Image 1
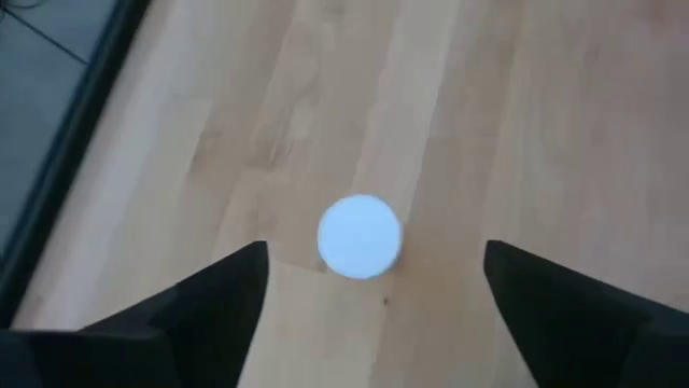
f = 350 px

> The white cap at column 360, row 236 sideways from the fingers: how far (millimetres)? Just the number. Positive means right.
-4
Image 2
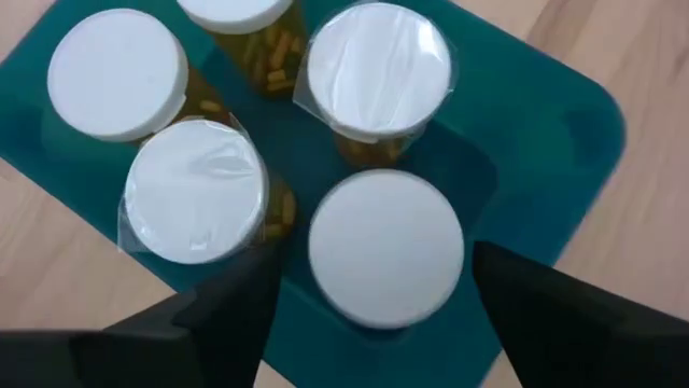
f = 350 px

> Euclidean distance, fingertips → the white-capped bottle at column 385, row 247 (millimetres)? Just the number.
12
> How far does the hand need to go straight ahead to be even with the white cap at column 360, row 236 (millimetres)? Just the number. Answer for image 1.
67
